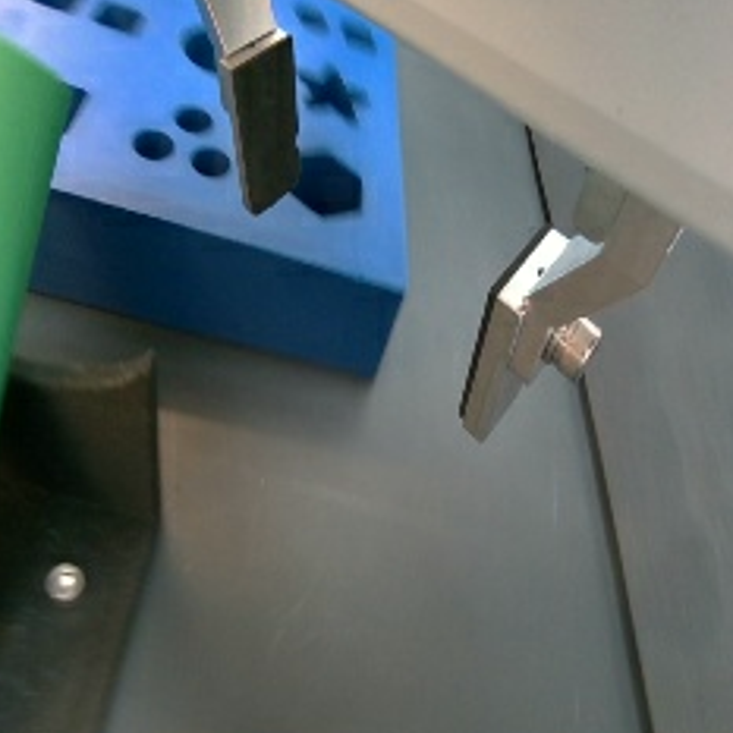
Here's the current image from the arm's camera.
Between pixel (x=99, y=124) and pixel (x=583, y=464), the lens is nearest to pixel (x=99, y=124).
From the viewpoint of this photo, pixel (x=530, y=331) is 11 cm away.
The z-distance from the camera to pixel (x=394, y=454) is 24 cm.
Between pixel (x=344, y=45) and pixel (x=275, y=693), the more distant from the lens is pixel (x=344, y=45).
Relative to the camera, pixel (x=180, y=366) sits at a depth of 23 cm.
Going straight from pixel (x=275, y=693) to pixel (x=180, y=366) covers 12 cm.
